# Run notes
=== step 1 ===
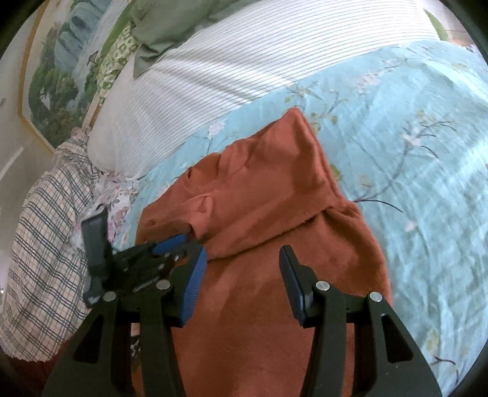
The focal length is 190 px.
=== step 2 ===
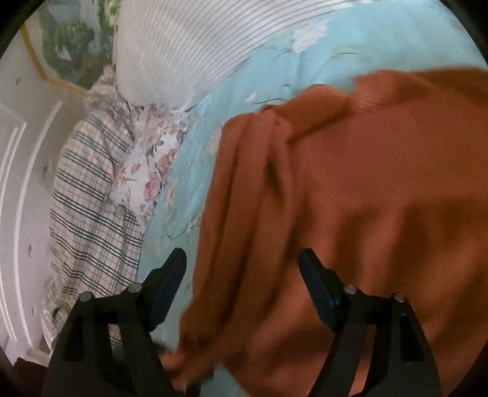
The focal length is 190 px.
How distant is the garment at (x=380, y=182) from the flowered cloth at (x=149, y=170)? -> 61.0 cm
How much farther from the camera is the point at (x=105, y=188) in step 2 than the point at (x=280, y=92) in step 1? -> 17.8 cm
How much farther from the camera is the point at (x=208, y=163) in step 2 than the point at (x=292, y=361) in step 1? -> 22.4 cm
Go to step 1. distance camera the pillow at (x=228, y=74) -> 39.2 cm
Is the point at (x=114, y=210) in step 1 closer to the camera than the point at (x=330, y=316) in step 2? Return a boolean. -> False
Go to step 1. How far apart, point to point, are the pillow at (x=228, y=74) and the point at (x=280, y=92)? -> 13.9 cm
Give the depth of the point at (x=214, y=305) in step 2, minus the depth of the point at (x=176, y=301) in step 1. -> 7.2 cm
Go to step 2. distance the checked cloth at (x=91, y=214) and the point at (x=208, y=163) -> 53.3 cm
